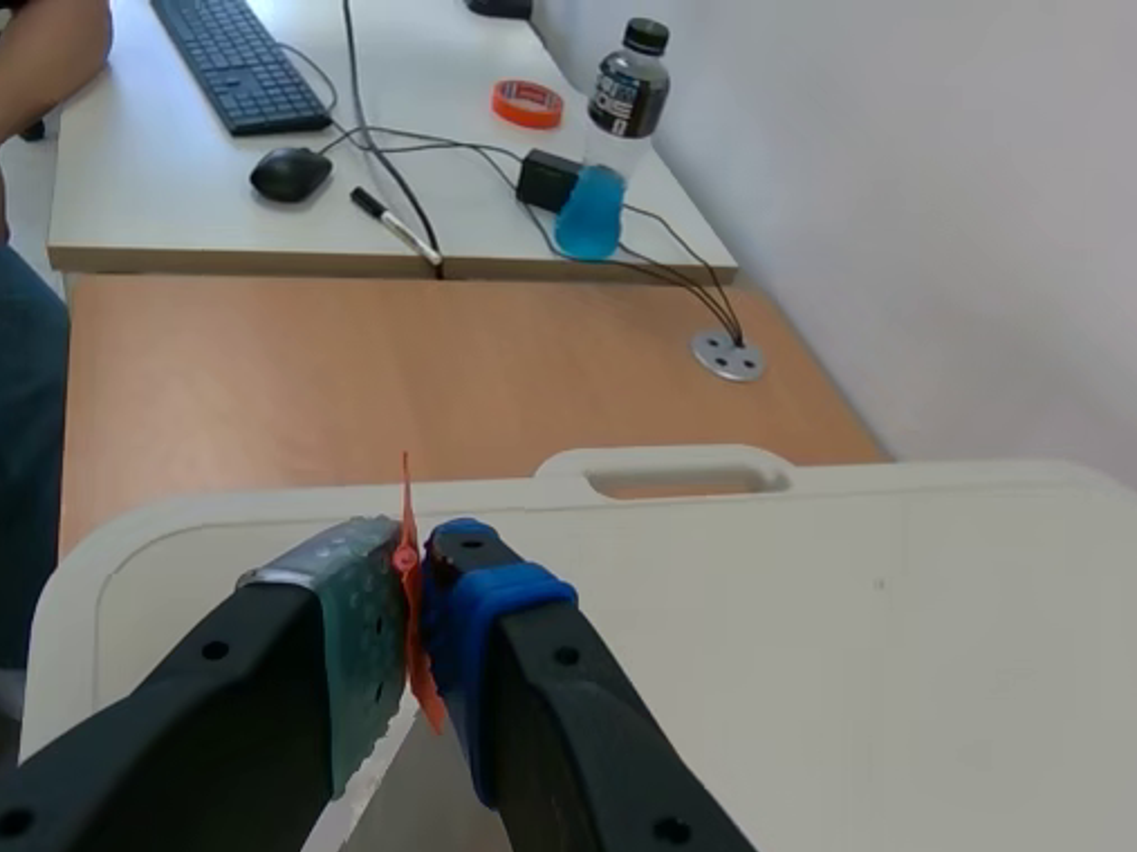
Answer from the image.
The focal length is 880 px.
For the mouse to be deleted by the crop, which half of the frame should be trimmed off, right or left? left
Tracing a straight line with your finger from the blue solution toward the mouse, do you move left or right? left
